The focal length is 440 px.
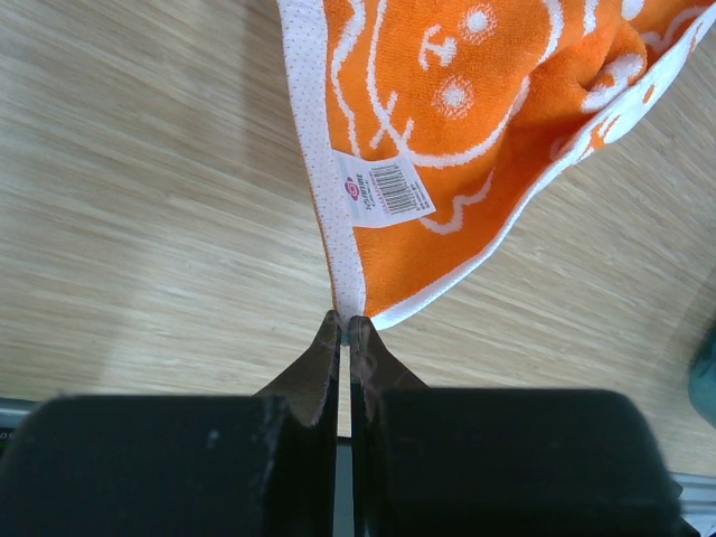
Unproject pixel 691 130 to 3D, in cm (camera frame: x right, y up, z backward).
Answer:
(24.4, 10.3, -31.8)

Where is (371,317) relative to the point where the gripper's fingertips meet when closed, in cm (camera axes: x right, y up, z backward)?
(0.8, 0.1, -1.7)

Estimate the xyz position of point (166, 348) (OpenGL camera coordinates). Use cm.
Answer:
(-10.1, -4.0, -22.8)

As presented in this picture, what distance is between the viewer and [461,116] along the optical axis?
21.8cm

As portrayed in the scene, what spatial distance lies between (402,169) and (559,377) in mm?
266

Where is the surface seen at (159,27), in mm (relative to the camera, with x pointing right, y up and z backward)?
(-80, 98, -174)

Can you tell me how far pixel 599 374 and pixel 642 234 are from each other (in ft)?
0.438

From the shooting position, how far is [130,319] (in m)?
0.215

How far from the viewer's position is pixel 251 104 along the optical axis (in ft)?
0.653

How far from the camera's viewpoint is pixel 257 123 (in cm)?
20.3

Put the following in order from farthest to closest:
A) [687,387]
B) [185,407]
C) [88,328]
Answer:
[687,387] → [88,328] → [185,407]

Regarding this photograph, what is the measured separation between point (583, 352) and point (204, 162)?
33.7cm

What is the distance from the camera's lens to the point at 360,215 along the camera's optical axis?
172mm

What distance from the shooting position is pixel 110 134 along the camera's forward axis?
182 millimetres

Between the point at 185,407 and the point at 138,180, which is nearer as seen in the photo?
the point at 185,407

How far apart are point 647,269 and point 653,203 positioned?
0.060m

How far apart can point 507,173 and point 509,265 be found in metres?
0.086

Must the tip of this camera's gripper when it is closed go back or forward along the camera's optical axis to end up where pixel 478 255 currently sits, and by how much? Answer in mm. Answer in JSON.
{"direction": "forward", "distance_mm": 50}

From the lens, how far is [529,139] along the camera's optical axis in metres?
0.238

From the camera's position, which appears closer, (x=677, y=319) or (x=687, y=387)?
(x=677, y=319)

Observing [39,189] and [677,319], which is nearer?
[39,189]

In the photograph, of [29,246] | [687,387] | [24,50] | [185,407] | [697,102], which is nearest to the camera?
[185,407]

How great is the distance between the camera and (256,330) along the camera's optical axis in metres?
0.244

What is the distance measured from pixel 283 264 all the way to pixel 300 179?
0.151ft

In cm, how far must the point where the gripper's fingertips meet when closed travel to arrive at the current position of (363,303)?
1.0

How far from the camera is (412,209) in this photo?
189 millimetres

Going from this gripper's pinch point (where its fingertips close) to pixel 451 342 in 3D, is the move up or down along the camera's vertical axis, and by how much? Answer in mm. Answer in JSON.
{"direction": "down", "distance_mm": 32}
